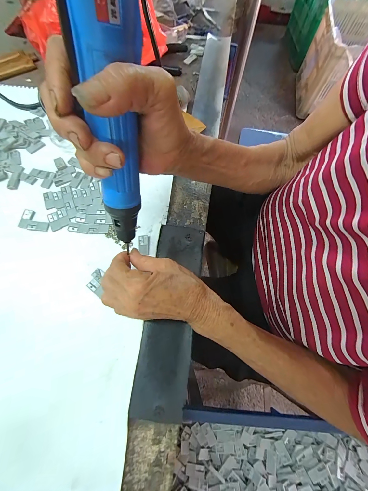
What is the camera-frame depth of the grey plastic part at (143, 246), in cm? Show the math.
Opposite edges: (144, 235), (144, 255)
True span parallel to the image plane ≈ 2.6 cm
Span in pixels = 255 - 235 = 20 px
Focal length ≈ 200 px
Distance = focal length * true span / span in pixels = 200 * 2.6 / 20 = 26.0 cm
